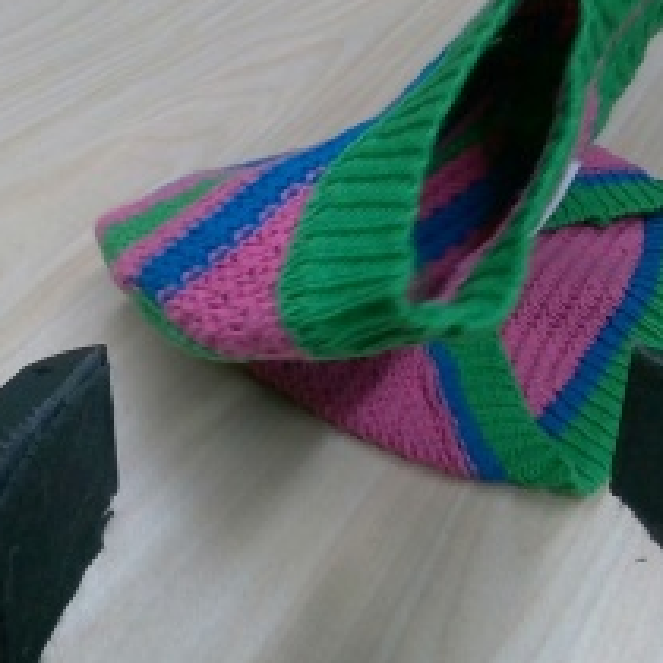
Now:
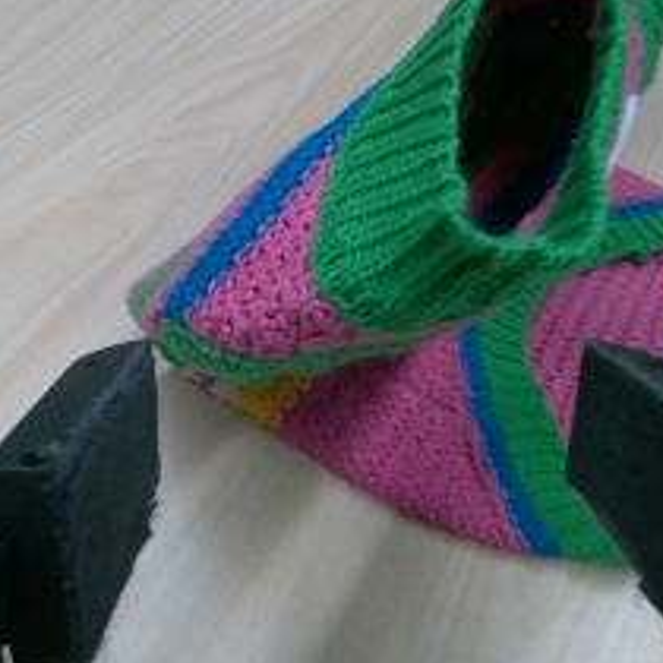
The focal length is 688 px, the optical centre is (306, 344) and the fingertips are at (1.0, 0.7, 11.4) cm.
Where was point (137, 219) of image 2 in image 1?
[179, 162]
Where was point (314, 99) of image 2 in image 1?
[355, 70]
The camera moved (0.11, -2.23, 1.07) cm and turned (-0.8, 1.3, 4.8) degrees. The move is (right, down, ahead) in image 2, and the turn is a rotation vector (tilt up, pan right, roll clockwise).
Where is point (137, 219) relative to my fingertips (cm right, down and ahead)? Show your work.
Same point in image 1: (179, 162)
Lens distortion: small
Without the rotation = (179, 162) rotated by (0.8, -1.3, -4.8) degrees = (147, 163)
Parallax in y = 163 − 219 = -56 px
Pixels from centre = 163 − 344 = -181 px
Depth = (focal length × move down − pixels from centre × move ahead) / parallax = (688 × (-2.23) − (-181) × 1.07) / (-56) = (-1534.24 − (-193.67)) / (-56) = -1340.57 / (-56) = 23.9 cm
Right of the camera = (x − centre x) × depth / focal length = (137 − 306) × 23.9 / 688 = -5.9 cm
Down from the camera = (y − centre y) × depth / focal length = (219 − 344) × 23.9 / 688 = -4.3 cm
From the fingertips = (right, down, depth) − fingertips = (-5.9, -4.3, 23.9) − (1.0, 0.7, 11.4) = (-6.9, -5.0, 12.5) cm
Between the fingers? no
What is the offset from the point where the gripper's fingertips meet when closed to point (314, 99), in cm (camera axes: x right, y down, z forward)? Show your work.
Same point in image 1: (355, 70)
Lens distortion: small
Without the rotation = (355, 70) rotated by (0.8, -1.3, -4.8) degrees = (316, 57)
Parallax in y = 57 − 99 = -42 px
Pixels from centre = 57 − 344 = -287 px
Depth = (focal length × move down − pixels from centre × move ahead) / parallax = (688 × (-2.23) − (-287) × 1.07) / (-42) = (-1534.24 − (-307.09)) / (-42) = -1227.15 / (-42) = 29.2 cm
Right of the camera = (x − centre x) × depth / focal length = (314 − 306) × 29.2 / 688 = 0.3 cm
Down from the camera = (y − centre y) × depth / focal length = (99 − 344) × 29.2 / 688 = -10.4 cm
From the fingertips = (right, down, depth) − fingertips = (0.3, -10.4, 29.2) − (1.0, 0.7, 11.4) = (-0.7, -11.1, 17.8) cm
Between the fingers? no
